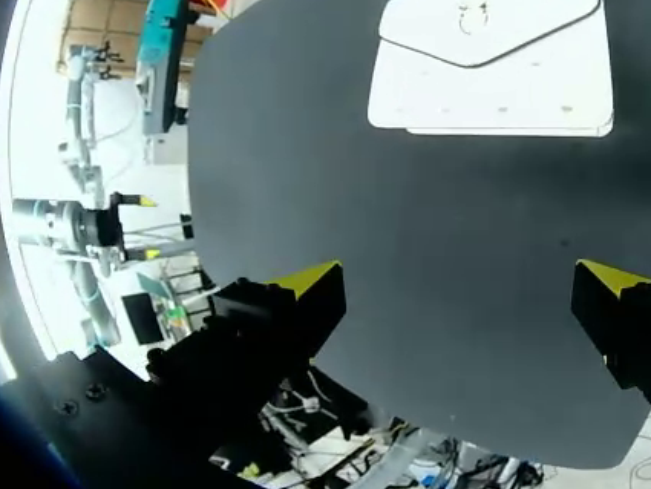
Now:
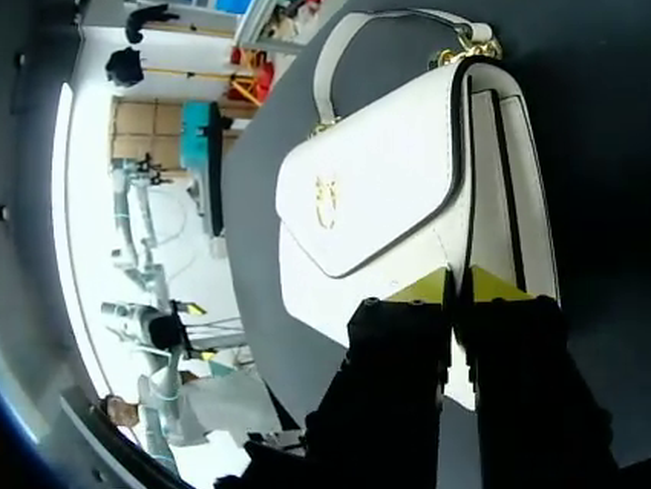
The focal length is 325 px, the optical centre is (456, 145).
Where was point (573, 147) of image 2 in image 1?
hidden
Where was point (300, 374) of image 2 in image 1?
[281, 243]
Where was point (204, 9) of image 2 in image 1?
out of view
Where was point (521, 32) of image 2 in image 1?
out of view
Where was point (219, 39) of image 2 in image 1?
out of view
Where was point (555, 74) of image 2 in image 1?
out of view
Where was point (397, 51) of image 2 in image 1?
out of view
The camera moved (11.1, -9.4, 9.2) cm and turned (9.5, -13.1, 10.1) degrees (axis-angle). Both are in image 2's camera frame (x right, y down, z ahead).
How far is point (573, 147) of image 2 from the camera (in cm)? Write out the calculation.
Match in image 1: hidden, so can't triangulate
Depth by eye ≈ 13.2 cm
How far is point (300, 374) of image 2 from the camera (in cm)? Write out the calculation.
Match in image 1: (281, 243)
Lens distortion: too large to triangulate
Depth by eye ≈ 38.3 cm
